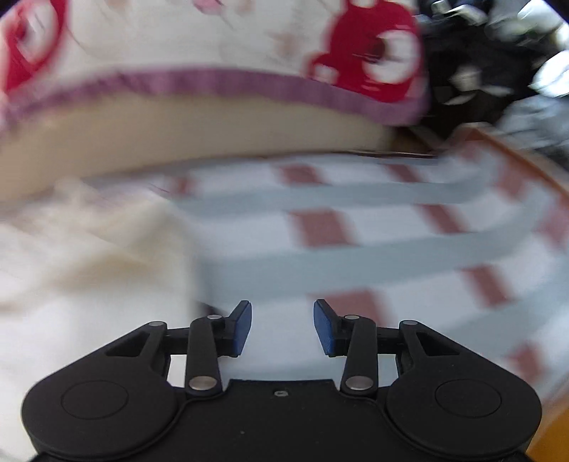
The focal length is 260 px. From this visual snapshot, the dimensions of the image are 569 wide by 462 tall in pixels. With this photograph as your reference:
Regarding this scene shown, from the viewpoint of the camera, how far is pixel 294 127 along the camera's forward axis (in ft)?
1.384

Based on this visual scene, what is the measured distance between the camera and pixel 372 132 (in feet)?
1.480

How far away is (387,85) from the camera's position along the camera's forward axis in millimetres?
349

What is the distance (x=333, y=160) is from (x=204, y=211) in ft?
0.815

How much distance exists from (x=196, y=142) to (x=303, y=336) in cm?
36.5

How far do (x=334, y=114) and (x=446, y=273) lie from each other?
31.8 cm

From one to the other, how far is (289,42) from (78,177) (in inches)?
18.26

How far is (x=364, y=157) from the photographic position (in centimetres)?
46.4

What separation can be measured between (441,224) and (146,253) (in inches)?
15.68

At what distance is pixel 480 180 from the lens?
369 millimetres

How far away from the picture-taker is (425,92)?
0.378 metres

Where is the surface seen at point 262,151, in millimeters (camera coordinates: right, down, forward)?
(-35, -170, 448)

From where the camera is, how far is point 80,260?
0.835 ft

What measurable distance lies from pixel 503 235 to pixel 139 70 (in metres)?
0.627

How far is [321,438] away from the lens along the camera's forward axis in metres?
0.040

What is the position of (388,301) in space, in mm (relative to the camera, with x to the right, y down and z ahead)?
(110, 58, 251)

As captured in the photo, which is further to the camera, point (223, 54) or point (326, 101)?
point (326, 101)

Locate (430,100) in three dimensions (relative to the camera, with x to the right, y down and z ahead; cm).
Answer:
(29.7, -29.1, 40.3)

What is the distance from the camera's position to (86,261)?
0.838 ft

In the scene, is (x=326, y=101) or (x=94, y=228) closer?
(x=94, y=228)
